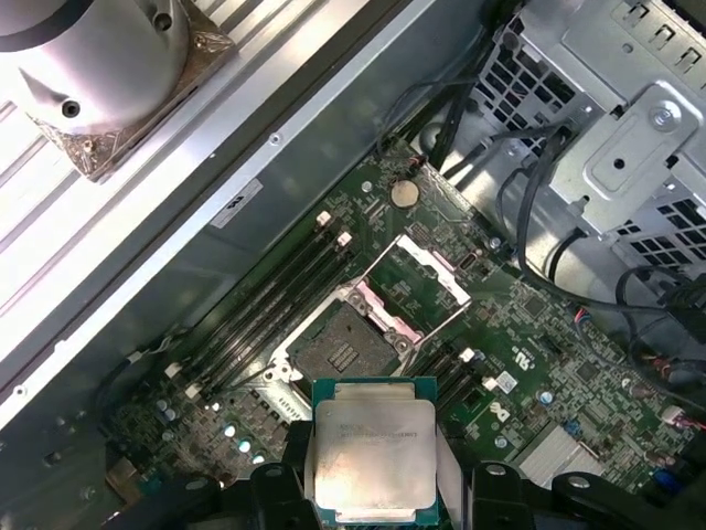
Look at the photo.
Let me know the depth of the spot at (531, 398). Use centimeters.
About 30.7 cm
In this picture, how far from the camera is the spot at (567, 356) in centimeters?
About 30.8 cm
What is the distance between the camera and the cpu cover at (416, 283) in centimeters?
About 31.3 cm
i need the depth for the spot at (389, 184)
Use centimeters.
About 31.5 cm
For this image, determine the depth of the spot at (158, 138). Use centimeters.
About 34.9 cm
Which is nearest the camera out of the spot at (292, 460) and the spot at (235, 17)?
The spot at (292, 460)
